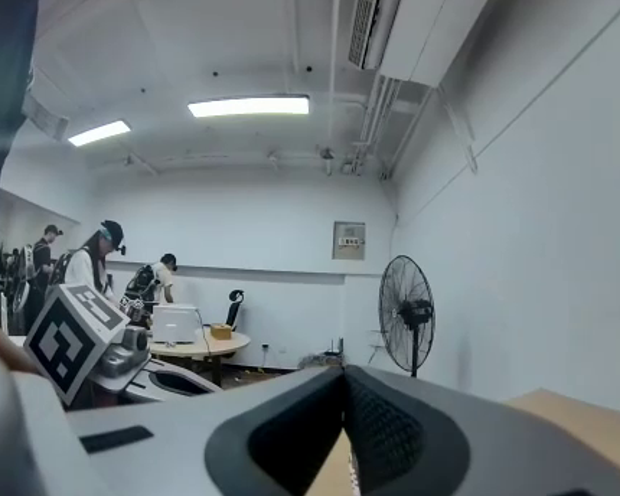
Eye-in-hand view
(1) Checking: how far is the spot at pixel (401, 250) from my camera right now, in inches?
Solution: I'd estimate 105.9 inches.
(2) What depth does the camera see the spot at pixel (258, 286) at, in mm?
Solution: The depth is 3040 millimeters.
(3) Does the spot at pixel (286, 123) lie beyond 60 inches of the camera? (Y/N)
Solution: Y
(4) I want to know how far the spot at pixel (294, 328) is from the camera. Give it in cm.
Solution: Roughly 288.6 centimeters.
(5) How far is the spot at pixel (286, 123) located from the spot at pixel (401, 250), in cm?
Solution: 223.7 centimeters
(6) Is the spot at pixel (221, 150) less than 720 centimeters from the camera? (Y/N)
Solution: Y
